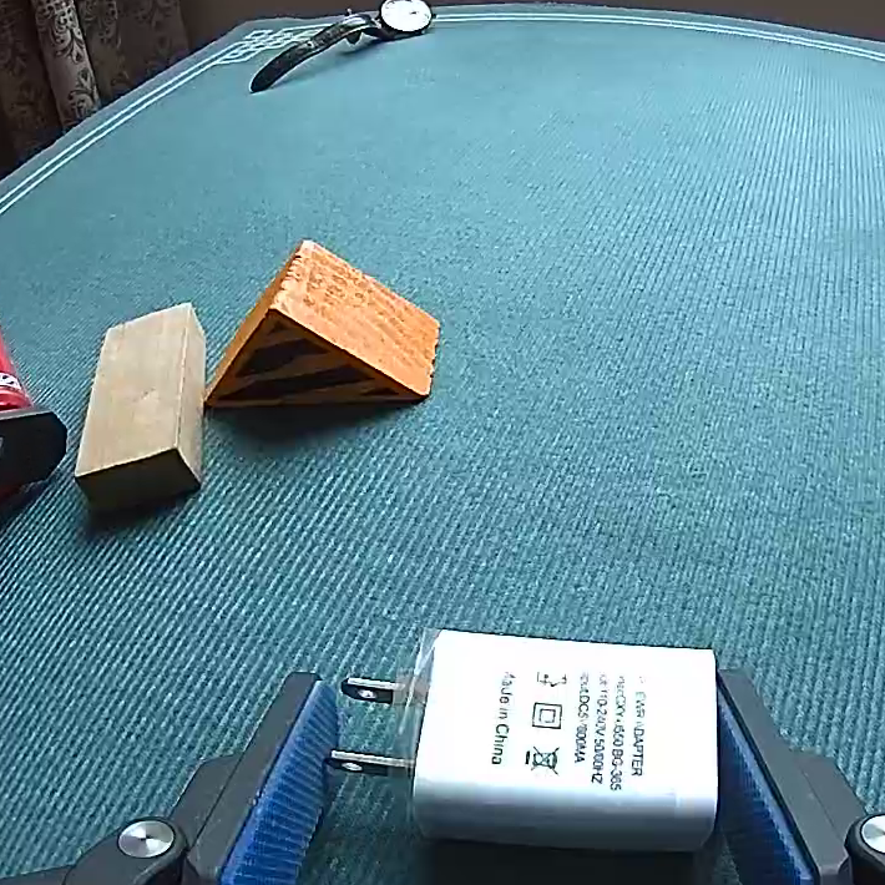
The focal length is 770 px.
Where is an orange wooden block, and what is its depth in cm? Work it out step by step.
Position in the image: (324, 333)
Endpoints: (248, 315), (388, 402)
Size in the image = √((388 - 248)² + (402 - 315)²) = 165 px
True size ≈ 3.8 cm
Distance from the camera = focal length × true size / size in the image = 770 × 3.8 / 165 = 17.7 cm
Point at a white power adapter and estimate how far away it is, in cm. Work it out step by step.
Position in the image: (560, 743)
Endpoints: (400, 730), (716, 755)
Size in the image = √((716 - 400)² + (755 - 730)²) = 317 px
True size ≈ 4.5 cm
Distance from the camera = focal length × true size / size in the image = 770 × 4.5 / 317 = 10.9 cm
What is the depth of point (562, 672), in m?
0.107
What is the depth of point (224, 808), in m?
0.081
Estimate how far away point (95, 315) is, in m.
0.218
